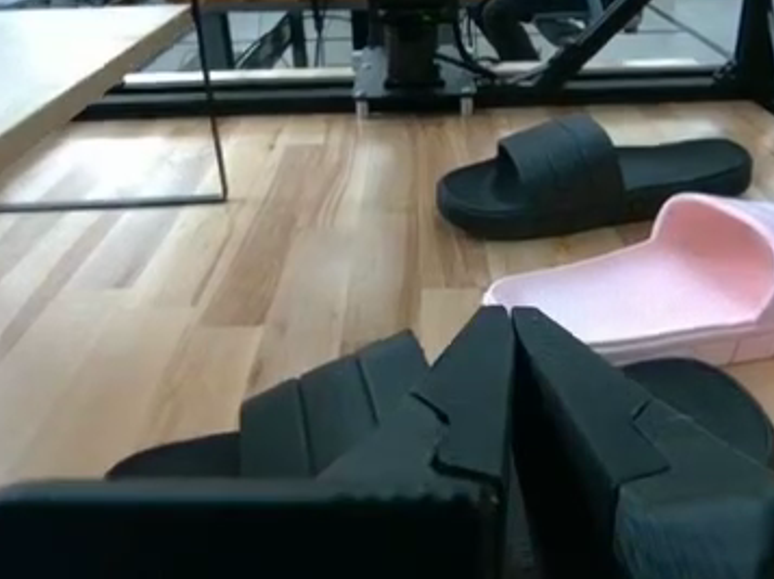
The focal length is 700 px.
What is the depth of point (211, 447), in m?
0.275
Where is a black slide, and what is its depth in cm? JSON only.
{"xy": [564, 183], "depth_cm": 47.9}
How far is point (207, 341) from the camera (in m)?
0.394
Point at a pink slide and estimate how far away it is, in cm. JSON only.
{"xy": [751, 282], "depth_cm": 37.4}
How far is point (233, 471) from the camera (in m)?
0.261
